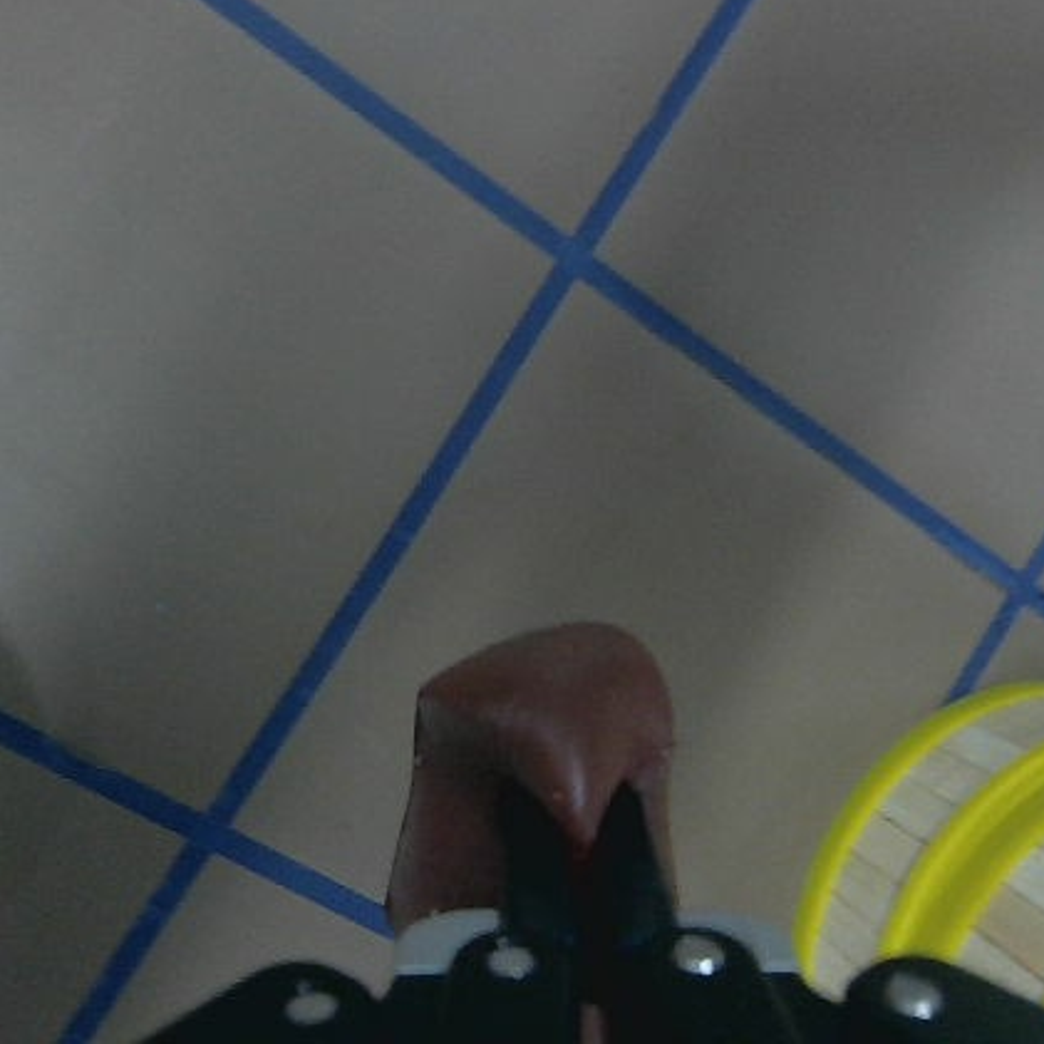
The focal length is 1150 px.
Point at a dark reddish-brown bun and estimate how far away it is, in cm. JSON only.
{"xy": [534, 752], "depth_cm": 14.5}
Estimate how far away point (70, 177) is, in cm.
37.4
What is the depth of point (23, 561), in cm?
37.8
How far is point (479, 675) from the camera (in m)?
0.16
